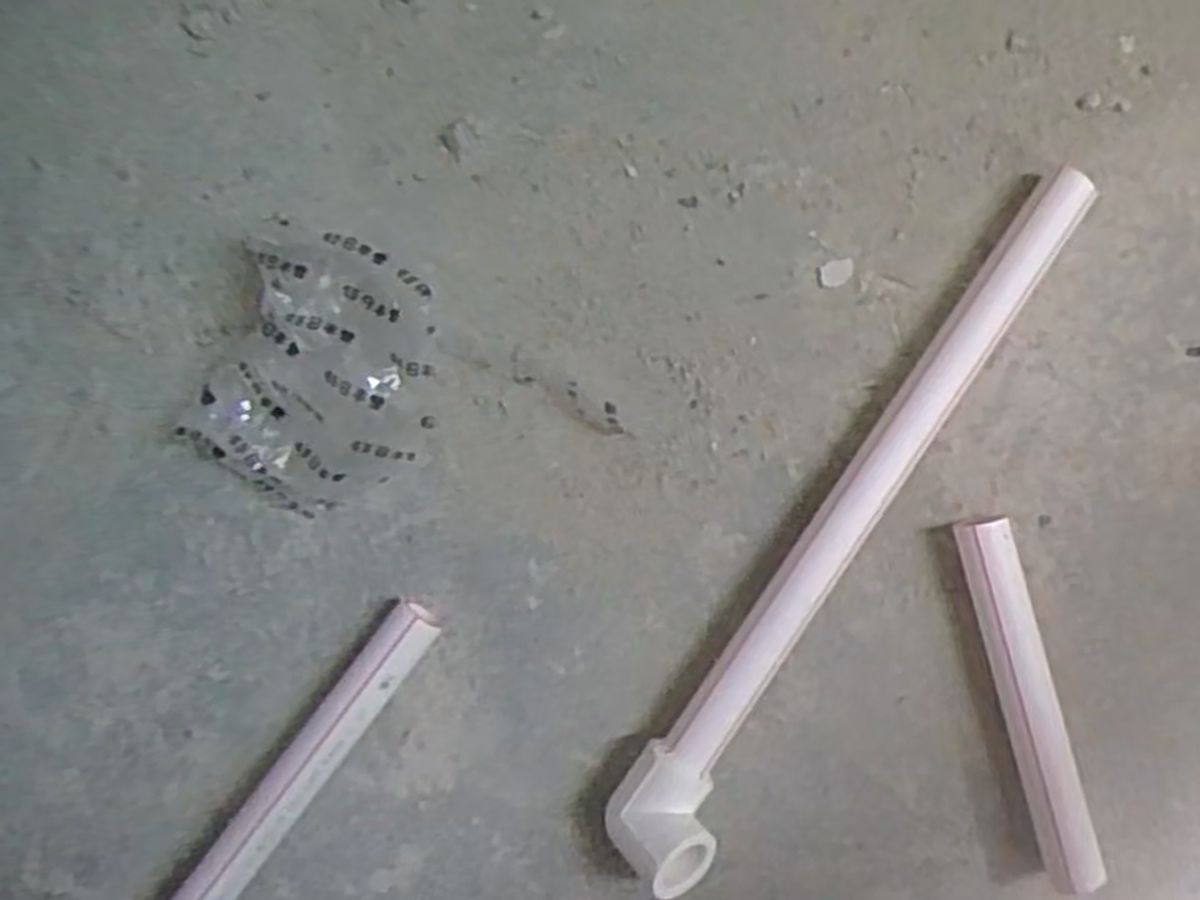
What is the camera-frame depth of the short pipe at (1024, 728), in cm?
38.7
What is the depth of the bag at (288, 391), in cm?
41.5
